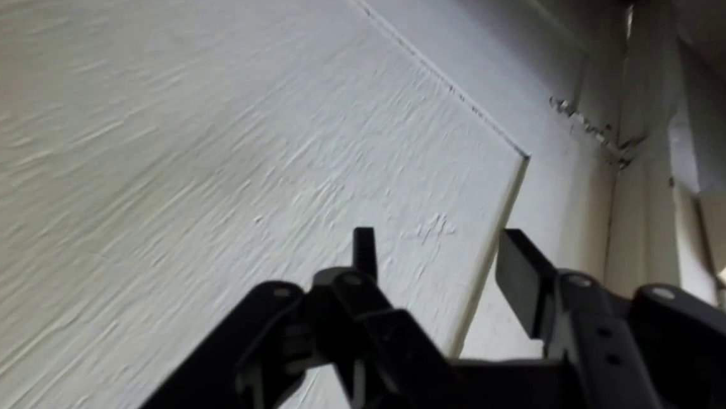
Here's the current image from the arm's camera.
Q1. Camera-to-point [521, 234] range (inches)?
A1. 6.3

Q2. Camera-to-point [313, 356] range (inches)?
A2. 4.6

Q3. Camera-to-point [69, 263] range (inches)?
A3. 8.0

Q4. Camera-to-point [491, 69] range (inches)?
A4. 20.9

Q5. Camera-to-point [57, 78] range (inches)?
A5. 9.7

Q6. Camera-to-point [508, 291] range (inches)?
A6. 6.2

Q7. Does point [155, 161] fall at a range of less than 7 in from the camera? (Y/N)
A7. N

